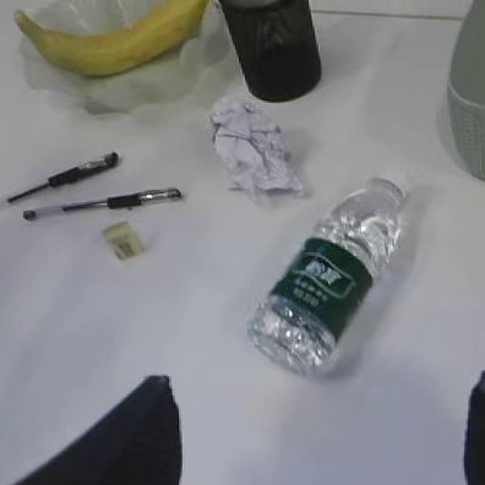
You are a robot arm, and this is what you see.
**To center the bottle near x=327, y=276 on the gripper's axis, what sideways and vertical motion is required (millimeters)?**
11 millimeters to the right, then 106 millimeters down

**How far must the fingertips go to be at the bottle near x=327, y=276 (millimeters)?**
293 millimeters

